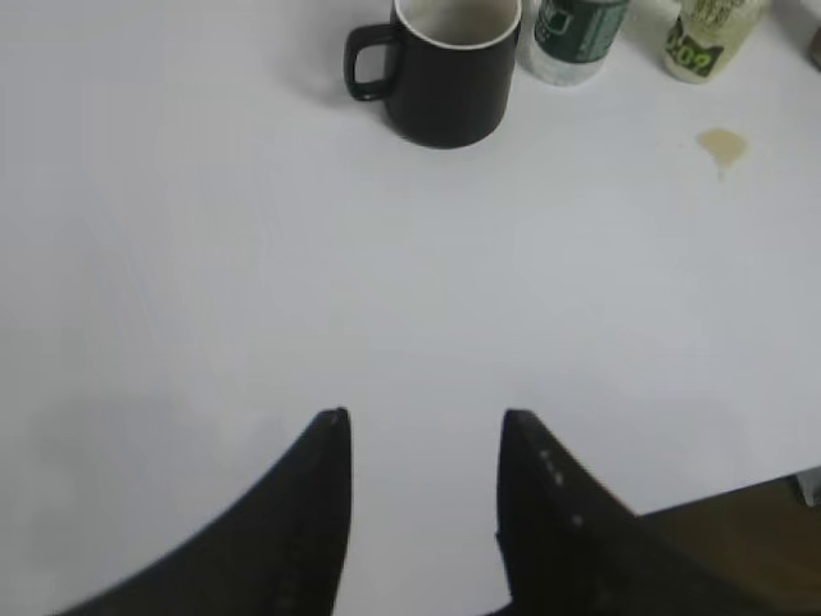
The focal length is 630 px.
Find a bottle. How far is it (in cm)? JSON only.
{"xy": [571, 37], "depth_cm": 44.4}
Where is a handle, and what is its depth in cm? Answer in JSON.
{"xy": [363, 37], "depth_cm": 39.8}
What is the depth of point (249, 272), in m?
0.387
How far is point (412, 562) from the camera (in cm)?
31.5
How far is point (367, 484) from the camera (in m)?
0.332
